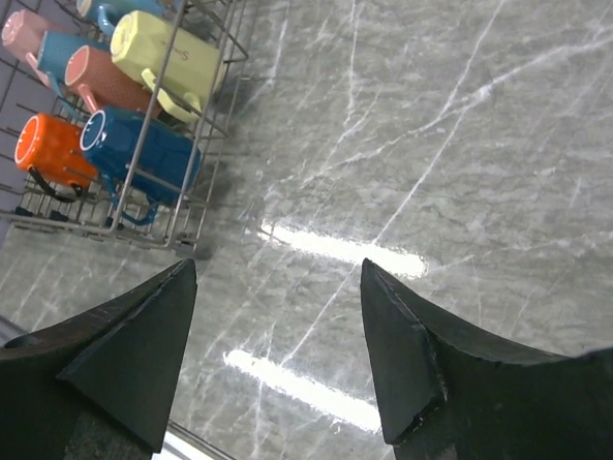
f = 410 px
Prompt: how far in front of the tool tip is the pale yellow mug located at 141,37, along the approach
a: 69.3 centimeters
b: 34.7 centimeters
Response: b

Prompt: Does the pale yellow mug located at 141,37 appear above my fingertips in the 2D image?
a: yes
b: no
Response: a

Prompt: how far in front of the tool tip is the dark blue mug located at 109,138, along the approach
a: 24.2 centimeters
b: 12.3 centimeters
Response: a

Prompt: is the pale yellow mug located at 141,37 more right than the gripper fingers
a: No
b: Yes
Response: a

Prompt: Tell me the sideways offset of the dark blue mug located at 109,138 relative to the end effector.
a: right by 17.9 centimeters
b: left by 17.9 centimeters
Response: b

